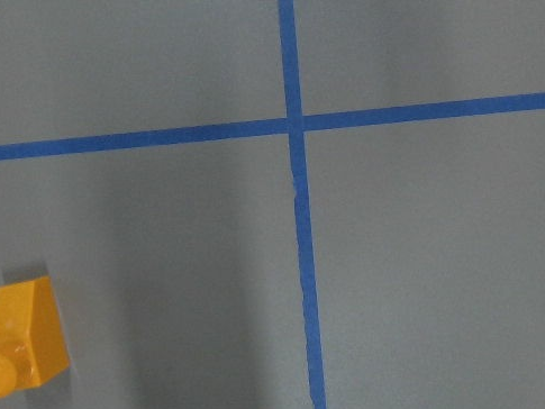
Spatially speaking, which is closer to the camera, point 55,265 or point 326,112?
point 326,112

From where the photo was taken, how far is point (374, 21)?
0.324 meters

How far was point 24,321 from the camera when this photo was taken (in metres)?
0.323

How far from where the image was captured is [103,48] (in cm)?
34.1

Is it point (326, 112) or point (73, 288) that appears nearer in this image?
point (326, 112)

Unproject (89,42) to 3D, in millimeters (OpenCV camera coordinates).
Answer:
(-118, -105, 342)

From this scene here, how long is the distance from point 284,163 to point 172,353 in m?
0.147

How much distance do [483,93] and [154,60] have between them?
0.687 ft

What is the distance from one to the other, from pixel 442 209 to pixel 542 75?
0.102 m

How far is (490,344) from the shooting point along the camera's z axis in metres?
0.327

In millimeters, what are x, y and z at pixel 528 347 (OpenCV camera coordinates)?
(164, 92, 325)

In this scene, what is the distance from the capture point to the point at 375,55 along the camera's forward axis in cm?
32.5

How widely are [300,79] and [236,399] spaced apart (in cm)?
21.4

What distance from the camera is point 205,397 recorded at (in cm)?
34.7

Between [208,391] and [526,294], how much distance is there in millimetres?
216

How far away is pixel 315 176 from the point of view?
33.3cm

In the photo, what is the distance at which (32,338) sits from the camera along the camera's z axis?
321mm

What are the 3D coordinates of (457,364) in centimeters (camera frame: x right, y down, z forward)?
(12.0, 10.4, 33.0)

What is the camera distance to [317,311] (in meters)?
0.337

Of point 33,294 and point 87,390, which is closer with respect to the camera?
point 33,294

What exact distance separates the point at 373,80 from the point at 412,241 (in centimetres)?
10.5
